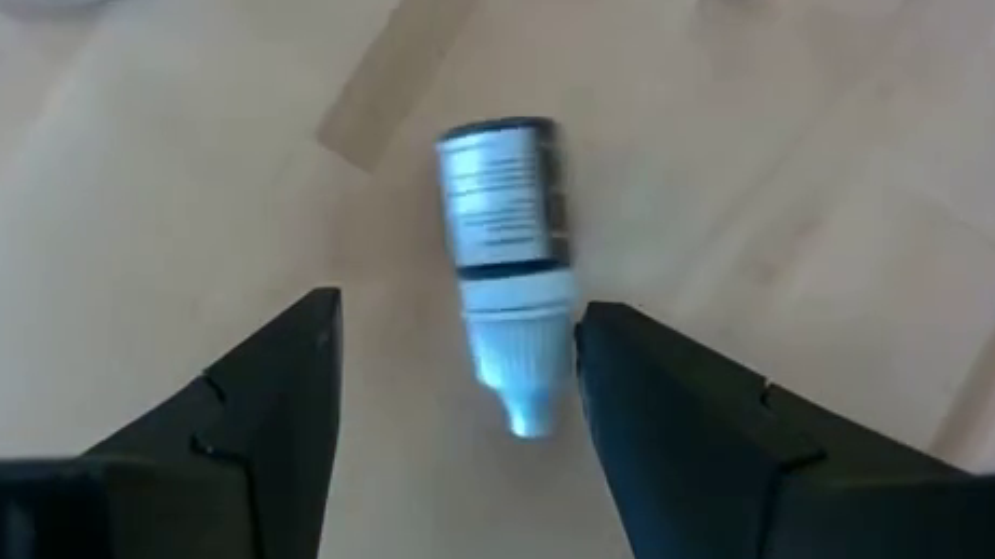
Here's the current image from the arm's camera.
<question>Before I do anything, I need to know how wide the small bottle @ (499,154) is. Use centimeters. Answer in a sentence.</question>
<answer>I'd estimate 1.7 centimetres.</answer>
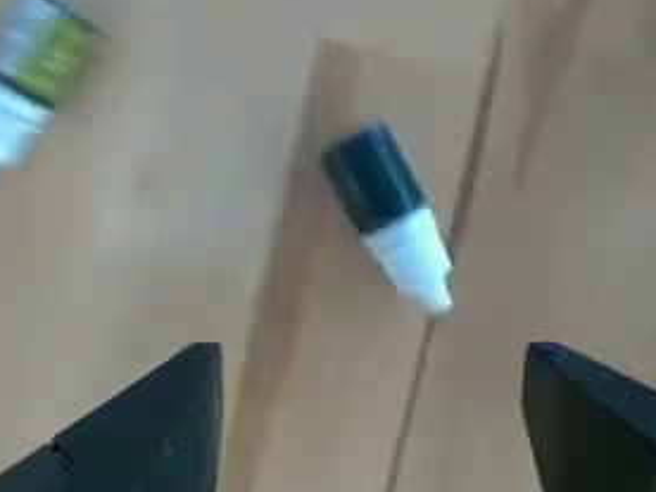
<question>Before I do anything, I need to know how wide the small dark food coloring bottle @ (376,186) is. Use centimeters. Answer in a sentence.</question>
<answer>I'd estimate 1.7 centimetres.</answer>
